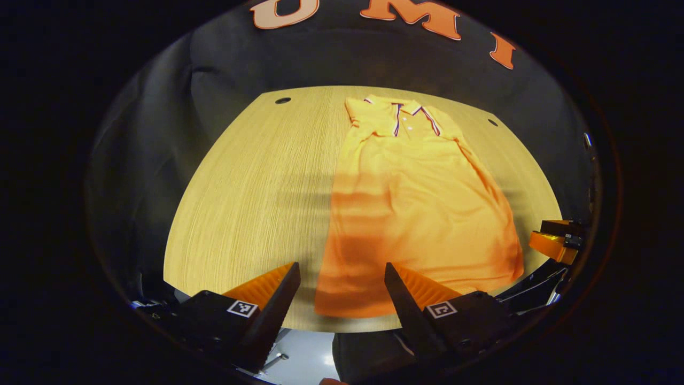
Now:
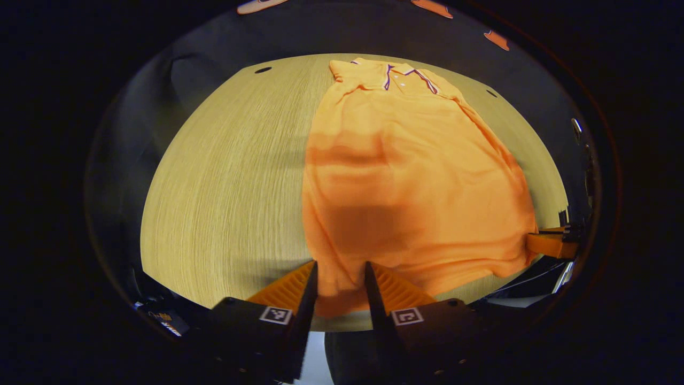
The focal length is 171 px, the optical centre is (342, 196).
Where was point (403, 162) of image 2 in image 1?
[406, 209]
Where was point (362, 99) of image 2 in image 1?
[375, 147]
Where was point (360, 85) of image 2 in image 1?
[374, 132]
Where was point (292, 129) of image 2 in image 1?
[318, 174]
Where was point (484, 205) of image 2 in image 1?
[470, 237]
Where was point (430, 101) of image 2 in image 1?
[433, 145]
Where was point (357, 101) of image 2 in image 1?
[371, 151]
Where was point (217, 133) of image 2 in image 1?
[249, 168]
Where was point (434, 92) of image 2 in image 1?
[437, 133]
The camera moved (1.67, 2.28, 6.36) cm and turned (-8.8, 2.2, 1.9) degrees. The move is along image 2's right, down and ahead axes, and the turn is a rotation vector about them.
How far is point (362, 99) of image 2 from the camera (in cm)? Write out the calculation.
In image 1: (375, 147)
Lens distortion: too large to triangulate
Depth ≈ 23.6 cm
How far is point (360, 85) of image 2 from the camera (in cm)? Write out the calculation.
In image 1: (374, 132)
Lens distortion: too large to triangulate
Depth ≈ 25.2 cm
